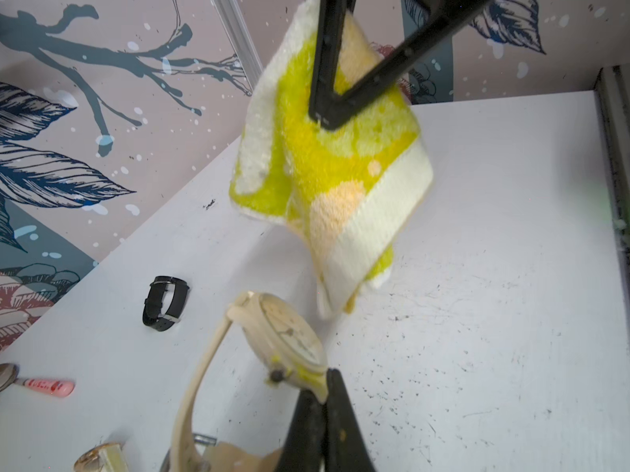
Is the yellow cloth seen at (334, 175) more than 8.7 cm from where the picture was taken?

yep

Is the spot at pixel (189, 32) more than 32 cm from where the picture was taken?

yep

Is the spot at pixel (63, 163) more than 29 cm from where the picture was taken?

yep

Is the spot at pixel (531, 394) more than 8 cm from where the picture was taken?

yep

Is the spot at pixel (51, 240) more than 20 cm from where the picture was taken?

yep

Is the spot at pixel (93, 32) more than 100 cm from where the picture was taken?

nope

